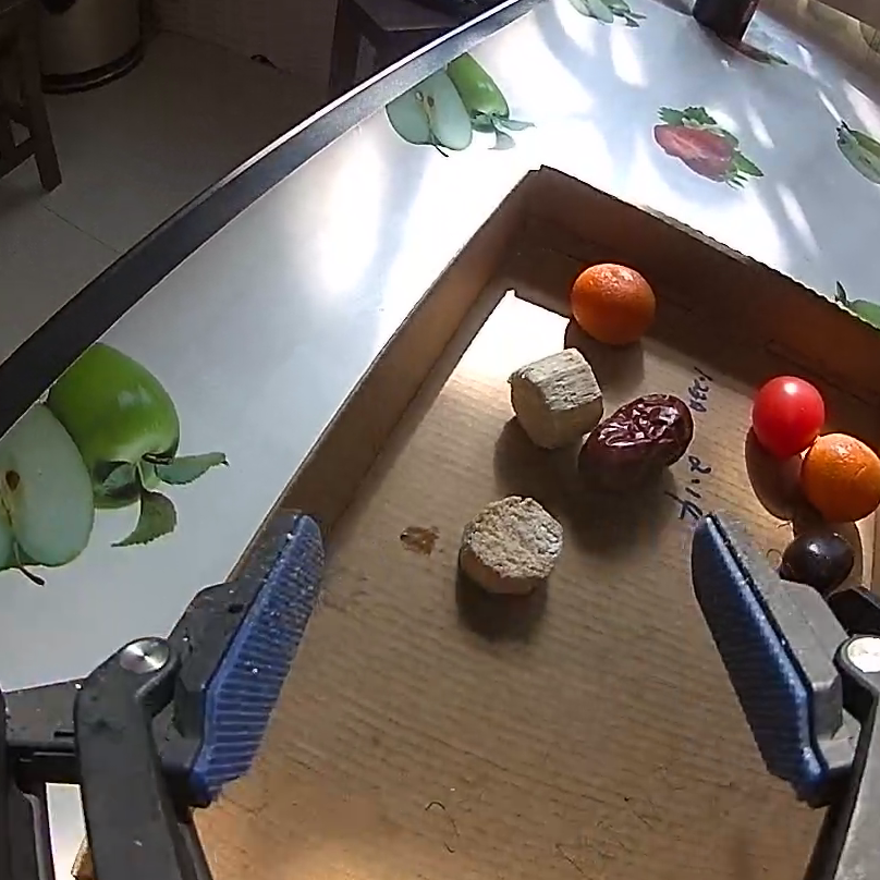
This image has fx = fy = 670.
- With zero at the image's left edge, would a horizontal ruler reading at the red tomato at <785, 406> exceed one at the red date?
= yes
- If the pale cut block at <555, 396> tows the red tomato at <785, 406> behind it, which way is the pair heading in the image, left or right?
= left
